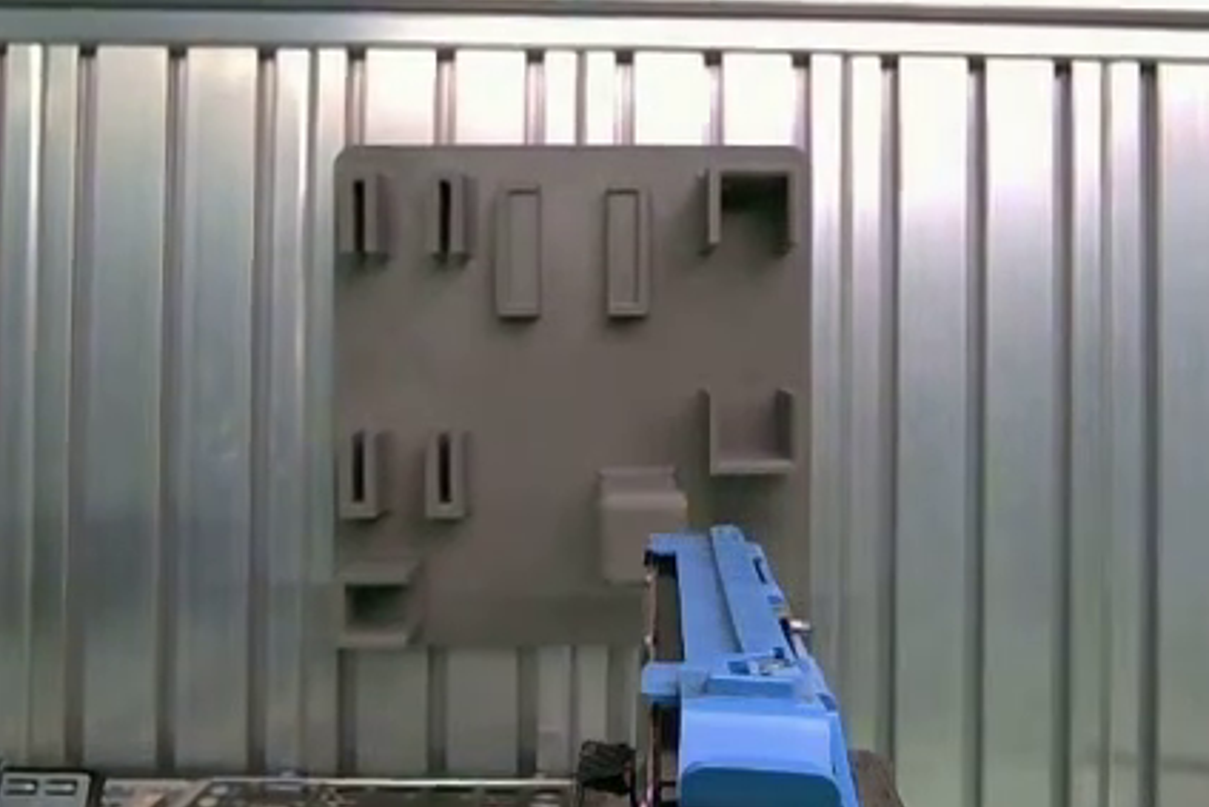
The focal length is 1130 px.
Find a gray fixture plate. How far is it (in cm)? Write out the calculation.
Pixel: (571, 326)
Edge pixels: (571, 149), (571, 640)
Apparent size = 640 - 149 = 491 px
Real size ≈ 21.3 cm
Depth = focal length * real size / apparent size = 1130 * 21.3 / 491 = 49.0 cm
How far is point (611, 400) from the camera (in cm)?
48.9
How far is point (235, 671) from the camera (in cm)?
49.3
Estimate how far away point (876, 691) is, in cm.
50.2
